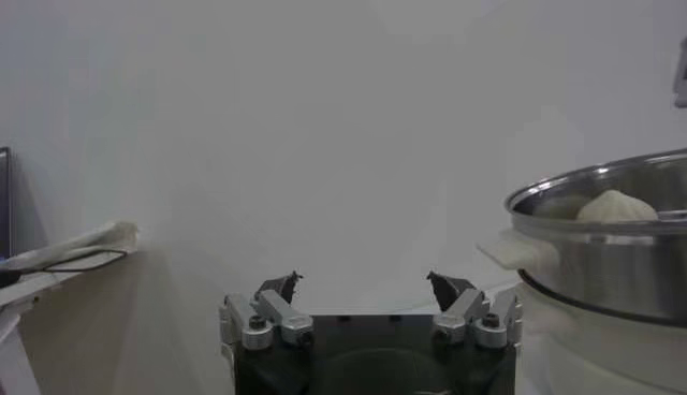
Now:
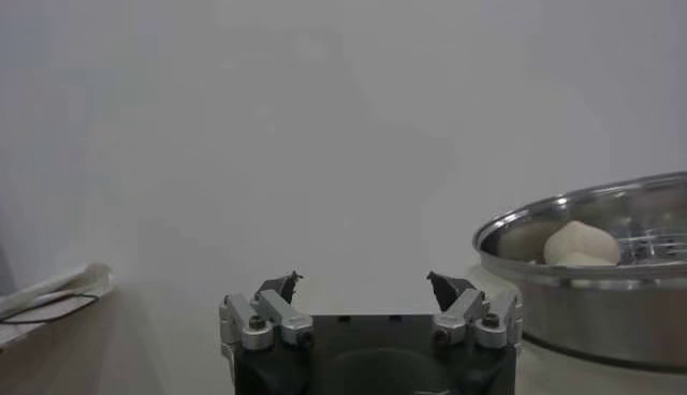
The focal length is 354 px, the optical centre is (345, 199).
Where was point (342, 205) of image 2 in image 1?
[367, 173]
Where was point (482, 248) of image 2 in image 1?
[516, 210]
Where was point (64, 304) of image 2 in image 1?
[96, 257]
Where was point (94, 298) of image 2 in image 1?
[123, 254]
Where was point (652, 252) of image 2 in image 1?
out of view
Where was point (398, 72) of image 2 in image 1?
[430, 37]
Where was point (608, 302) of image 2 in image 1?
[656, 259]
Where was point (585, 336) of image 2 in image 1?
[627, 295]
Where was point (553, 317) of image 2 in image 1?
[593, 276]
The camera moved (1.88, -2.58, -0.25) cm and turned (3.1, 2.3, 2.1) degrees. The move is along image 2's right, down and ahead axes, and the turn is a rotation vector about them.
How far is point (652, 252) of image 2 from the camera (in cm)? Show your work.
Match in image 1: out of view, so can't triangulate
Estimated depth ≈ 41.0 cm
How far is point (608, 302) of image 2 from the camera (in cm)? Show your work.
Match in image 1: (656, 259)
Lens distortion: small
With the camera's turn undone = (656, 259) rotated by (-3.1, -2.3, -2.1) degrees = (637, 266)
Shift in y = 266 - 302 = -36 px
Pixels from centre = 266 - 199 = 67 px
Depth = (focal length * move down - pixels from centre * move ahead) / shift = (354 * (-2.58) - 67 * (-0.25)) / (-36) = (-913.32 - (-16.75)) / (-36) = -896.57 / (-36) = 24.9 cm
